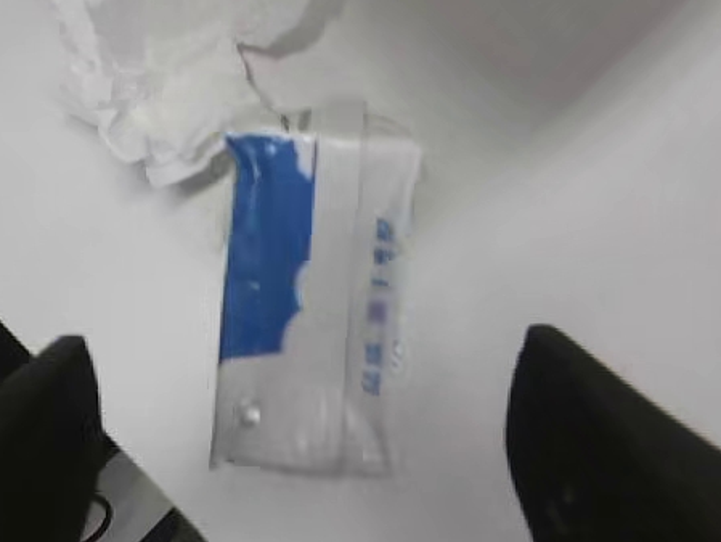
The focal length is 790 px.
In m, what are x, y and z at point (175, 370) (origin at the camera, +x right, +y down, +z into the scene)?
(-0.059, 0.032, 0.250)

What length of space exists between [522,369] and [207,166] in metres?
0.151

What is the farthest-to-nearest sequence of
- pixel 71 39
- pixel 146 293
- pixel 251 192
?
pixel 146 293 → pixel 71 39 → pixel 251 192

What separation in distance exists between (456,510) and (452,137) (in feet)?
0.382

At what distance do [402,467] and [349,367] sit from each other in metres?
0.119

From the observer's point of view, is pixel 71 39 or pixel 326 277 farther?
pixel 71 39

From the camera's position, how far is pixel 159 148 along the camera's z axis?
8.51 inches

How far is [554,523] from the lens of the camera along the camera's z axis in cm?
10.7

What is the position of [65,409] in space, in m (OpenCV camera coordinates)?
(-0.039, 0.018, 0.104)

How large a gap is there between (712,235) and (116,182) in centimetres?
18.1

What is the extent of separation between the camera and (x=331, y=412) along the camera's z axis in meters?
0.144

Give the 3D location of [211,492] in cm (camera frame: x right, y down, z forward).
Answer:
(-4.8, 7.1, 25.6)

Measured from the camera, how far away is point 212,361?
24.9 centimetres

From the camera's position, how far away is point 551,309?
0.804 feet

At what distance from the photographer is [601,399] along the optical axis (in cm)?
9.8

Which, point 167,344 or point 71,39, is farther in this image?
point 167,344

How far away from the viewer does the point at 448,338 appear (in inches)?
9.72

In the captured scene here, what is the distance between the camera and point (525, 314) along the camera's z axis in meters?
0.245

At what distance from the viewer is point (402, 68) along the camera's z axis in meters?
0.235

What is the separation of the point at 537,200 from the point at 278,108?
0.272ft

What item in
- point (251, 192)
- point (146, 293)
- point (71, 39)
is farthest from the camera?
point (146, 293)

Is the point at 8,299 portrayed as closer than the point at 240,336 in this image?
No

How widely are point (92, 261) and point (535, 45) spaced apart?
151 millimetres
